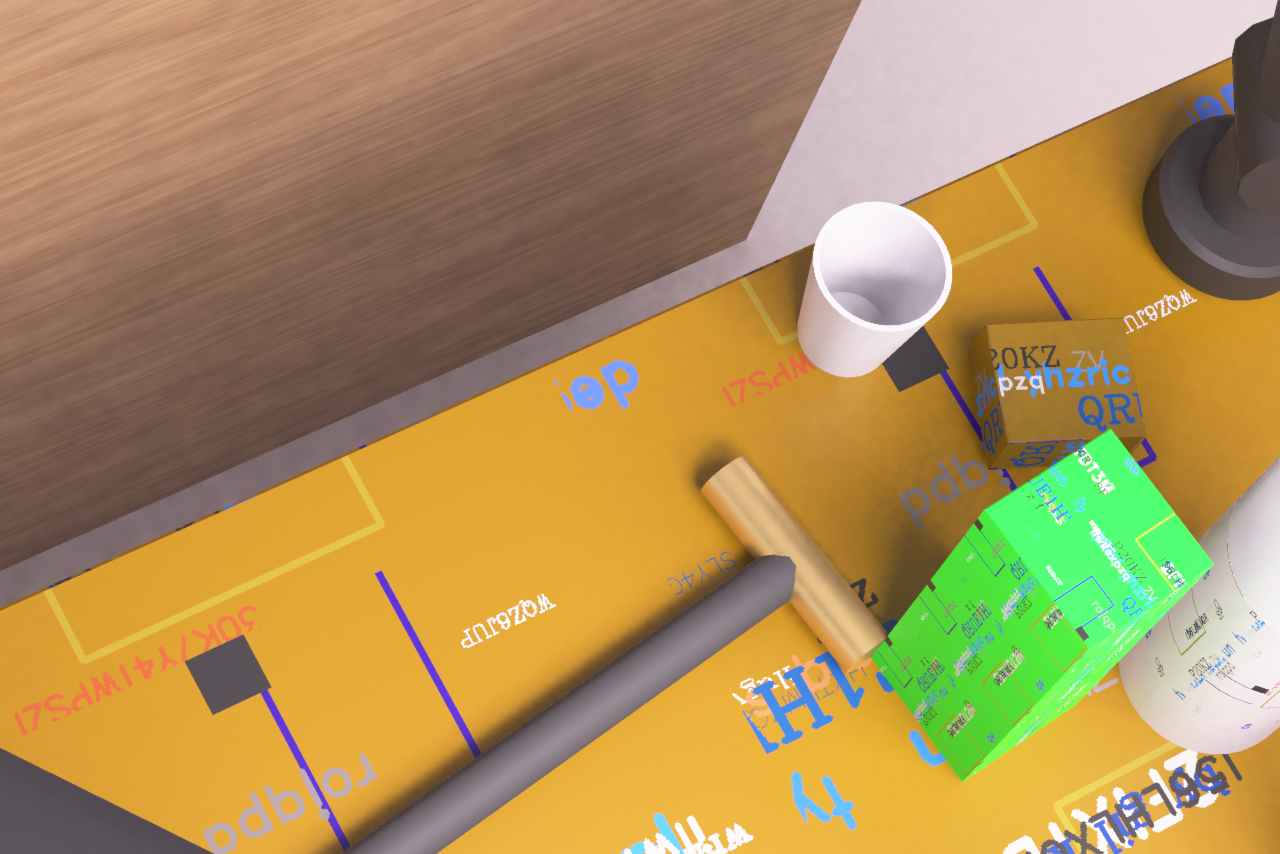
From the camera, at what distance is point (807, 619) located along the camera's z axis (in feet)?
5.102

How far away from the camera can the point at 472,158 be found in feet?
7.009

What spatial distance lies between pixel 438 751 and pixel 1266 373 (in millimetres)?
466

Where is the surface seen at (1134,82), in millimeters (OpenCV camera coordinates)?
(401, -280, 2706)

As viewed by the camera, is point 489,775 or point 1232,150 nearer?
point 489,775

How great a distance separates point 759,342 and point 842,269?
0.176 feet

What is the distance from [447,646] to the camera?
5.032ft

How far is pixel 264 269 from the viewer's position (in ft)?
6.964

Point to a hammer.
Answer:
(652, 664)

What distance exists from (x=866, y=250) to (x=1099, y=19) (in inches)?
46.33

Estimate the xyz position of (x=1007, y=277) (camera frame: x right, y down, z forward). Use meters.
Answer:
(0.183, -0.074, 1.660)

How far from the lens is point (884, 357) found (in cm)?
160.1

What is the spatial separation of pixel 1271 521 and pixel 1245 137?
0.807ft

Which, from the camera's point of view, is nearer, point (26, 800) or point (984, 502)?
point (26, 800)

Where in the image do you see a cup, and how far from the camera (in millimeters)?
(872, 284), 1626 millimeters

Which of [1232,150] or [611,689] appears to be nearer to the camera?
[611,689]

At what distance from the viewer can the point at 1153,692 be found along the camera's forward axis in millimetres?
1559

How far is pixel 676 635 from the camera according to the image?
5.016 ft

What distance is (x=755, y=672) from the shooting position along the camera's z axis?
5.105 ft
